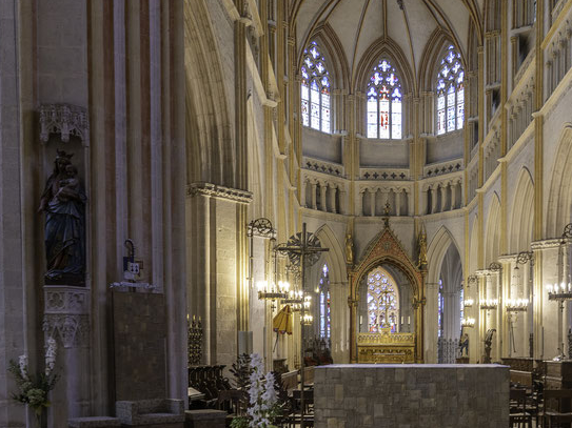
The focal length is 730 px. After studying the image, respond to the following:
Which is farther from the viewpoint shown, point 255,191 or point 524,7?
point 524,7

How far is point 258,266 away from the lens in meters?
18.6

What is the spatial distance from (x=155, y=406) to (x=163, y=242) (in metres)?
2.15

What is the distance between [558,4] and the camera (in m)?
19.7

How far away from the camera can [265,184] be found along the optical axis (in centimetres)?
2211

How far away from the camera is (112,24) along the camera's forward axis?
366 inches

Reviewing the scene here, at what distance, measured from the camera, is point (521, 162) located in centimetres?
2401

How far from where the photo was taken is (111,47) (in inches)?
363

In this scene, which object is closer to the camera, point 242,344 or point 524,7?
point 242,344

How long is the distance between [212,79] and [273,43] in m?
10.2

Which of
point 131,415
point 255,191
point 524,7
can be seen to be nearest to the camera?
point 131,415

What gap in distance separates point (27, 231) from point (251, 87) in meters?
11.4

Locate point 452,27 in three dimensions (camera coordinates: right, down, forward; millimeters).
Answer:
(8050, -9001, 35338)

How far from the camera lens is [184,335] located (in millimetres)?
10088

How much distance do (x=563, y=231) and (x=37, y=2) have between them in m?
15.7

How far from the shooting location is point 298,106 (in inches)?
1342

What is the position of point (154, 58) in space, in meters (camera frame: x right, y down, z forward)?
(-1.71, -2.04, 9.93)

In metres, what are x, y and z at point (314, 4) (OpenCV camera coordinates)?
(1.39, -9.91, 35.31)

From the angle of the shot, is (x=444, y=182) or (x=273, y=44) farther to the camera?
(x=444, y=182)

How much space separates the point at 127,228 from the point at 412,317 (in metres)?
29.9

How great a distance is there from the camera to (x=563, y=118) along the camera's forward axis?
18.9m

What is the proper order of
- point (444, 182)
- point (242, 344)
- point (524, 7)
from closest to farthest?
point (242, 344)
point (524, 7)
point (444, 182)

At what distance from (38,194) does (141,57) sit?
2327 millimetres
